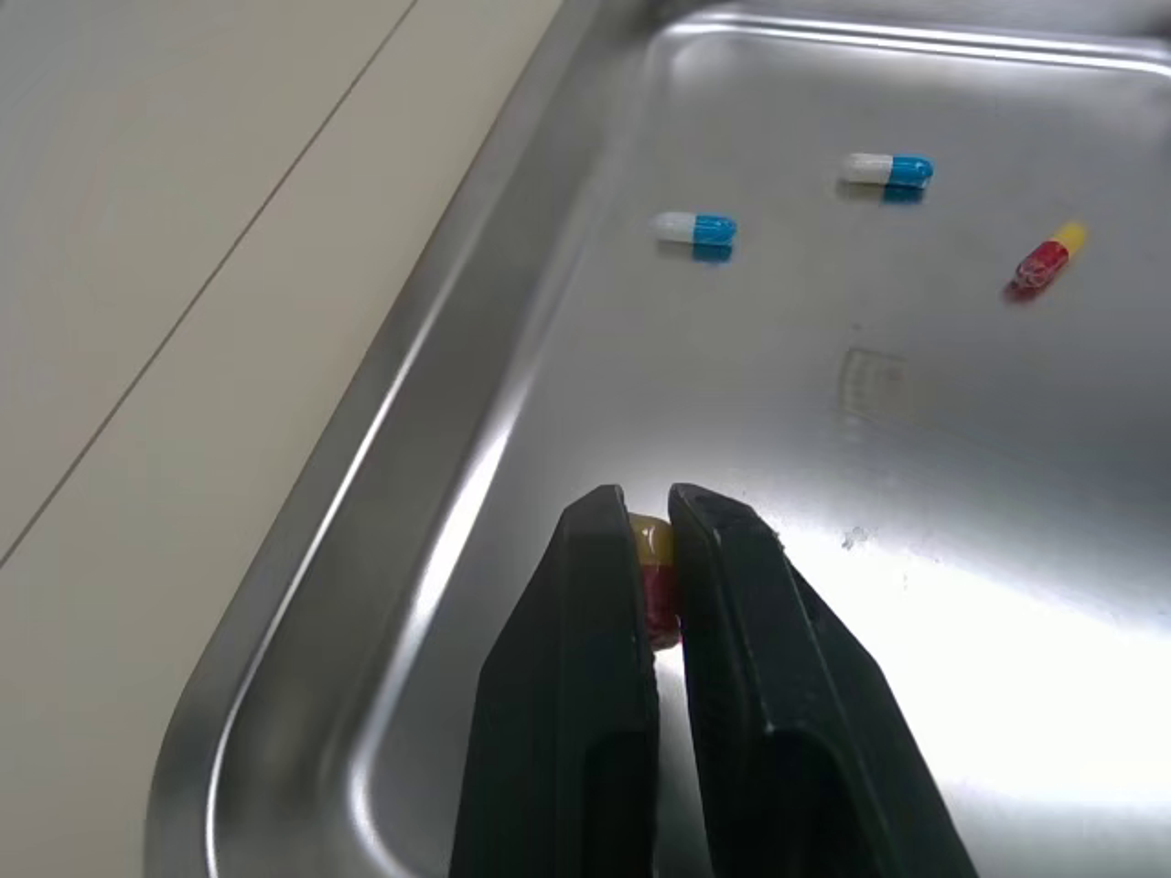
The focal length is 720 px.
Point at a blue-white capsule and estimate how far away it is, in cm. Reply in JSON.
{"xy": [912, 172], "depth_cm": 19.1}
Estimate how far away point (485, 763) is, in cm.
5.9
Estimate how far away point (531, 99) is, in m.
0.20
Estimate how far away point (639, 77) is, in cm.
22.8
